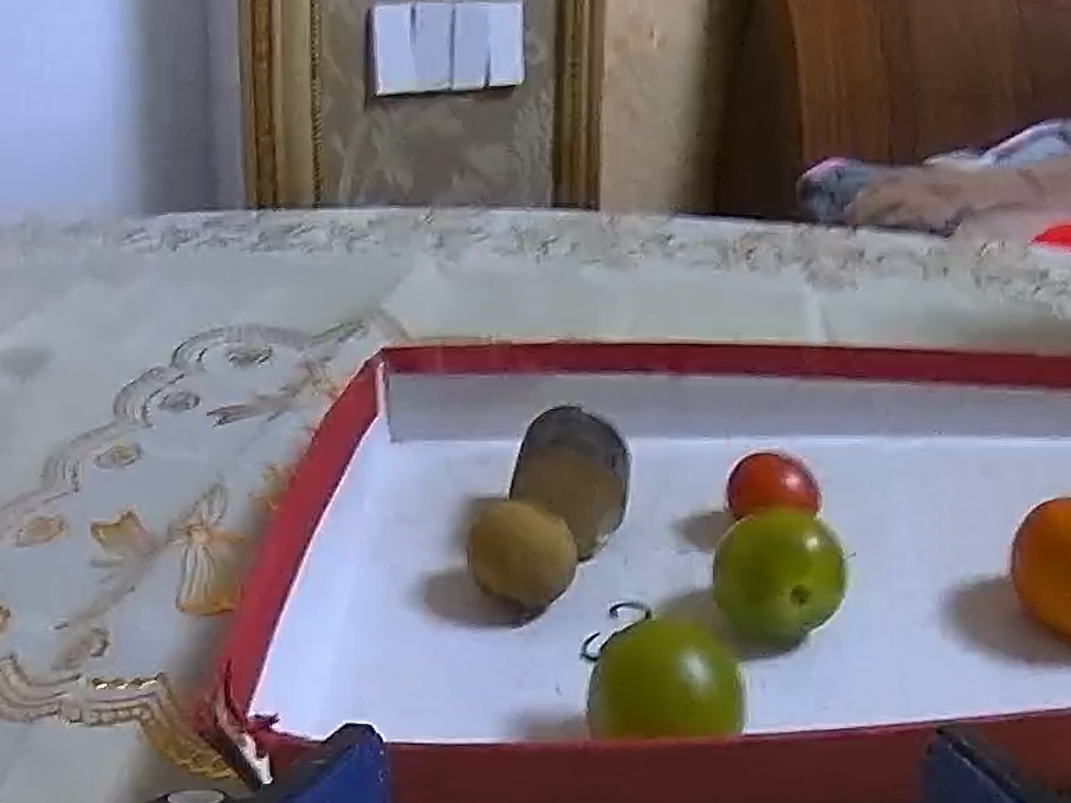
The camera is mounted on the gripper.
the green fruit at column 778, row 566 width: 3 centimetres.
the yellow-green fruit at column 516, row 541 width, estimated: 3 centimetres.
camera range to the wooden bed headboard at column 910, row 28: 136 centimetres.
measured depth of the red-rimmed white tray at column 362, row 617: 27 centimetres.
